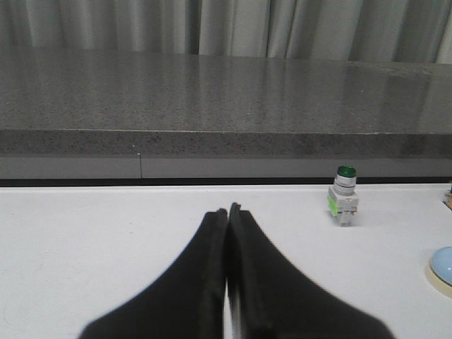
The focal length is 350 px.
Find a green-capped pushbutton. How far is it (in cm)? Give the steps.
Location: (344, 171)
Opposite edges: (338, 170), (355, 172)
Apparent span = sqrt((355 - 338)^2 + (172 - 170)^2) = 17 px
Actual span: about 2.2 cm
Distance = focal length * actual span / apparent span = 350 * 2.2 / 17 = 45.3 cm
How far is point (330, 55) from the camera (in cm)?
116.5
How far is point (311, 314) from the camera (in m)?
0.061
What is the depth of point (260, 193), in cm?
54.9
